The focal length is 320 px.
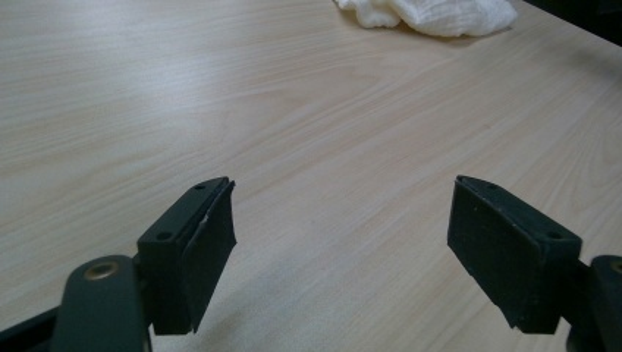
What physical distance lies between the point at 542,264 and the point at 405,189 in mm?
127

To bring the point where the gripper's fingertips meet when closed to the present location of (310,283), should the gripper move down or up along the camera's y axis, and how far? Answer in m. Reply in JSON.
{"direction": "down", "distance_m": 0.041}

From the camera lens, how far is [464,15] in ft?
1.083

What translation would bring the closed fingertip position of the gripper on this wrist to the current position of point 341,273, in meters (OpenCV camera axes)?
(0.004, 0.038, 0.036)

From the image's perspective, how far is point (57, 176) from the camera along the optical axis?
0.152 metres

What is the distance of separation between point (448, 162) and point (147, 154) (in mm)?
186

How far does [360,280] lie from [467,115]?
179mm

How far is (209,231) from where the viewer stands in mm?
79

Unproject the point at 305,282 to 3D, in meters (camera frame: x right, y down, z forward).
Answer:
(-0.002, 0.048, 0.143)

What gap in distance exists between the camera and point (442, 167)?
8.26 inches

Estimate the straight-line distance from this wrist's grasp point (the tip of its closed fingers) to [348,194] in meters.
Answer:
0.068

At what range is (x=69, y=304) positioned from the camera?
55mm

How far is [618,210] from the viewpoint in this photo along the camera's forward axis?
8.46 inches

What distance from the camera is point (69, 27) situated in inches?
8.92

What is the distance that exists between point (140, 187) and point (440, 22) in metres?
0.320

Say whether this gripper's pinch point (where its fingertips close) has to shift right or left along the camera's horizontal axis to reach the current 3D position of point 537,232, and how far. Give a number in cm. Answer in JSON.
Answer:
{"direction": "right", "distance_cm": 3.8}

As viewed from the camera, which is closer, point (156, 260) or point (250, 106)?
point (156, 260)

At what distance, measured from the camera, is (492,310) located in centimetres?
15.1

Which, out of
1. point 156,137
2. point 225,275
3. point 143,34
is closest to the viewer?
point 225,275

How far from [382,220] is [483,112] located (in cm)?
15.9

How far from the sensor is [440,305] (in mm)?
148

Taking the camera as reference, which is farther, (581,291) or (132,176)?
(132,176)

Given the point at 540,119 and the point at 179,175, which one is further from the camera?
the point at 540,119

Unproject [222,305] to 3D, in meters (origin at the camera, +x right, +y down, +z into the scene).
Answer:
(-0.036, 0.053, 0.130)

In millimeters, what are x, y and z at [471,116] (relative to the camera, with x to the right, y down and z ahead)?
(130, -48, 256)

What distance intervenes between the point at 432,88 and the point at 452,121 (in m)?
0.041

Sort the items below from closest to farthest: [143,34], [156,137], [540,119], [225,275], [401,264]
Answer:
[225,275]
[401,264]
[156,137]
[143,34]
[540,119]
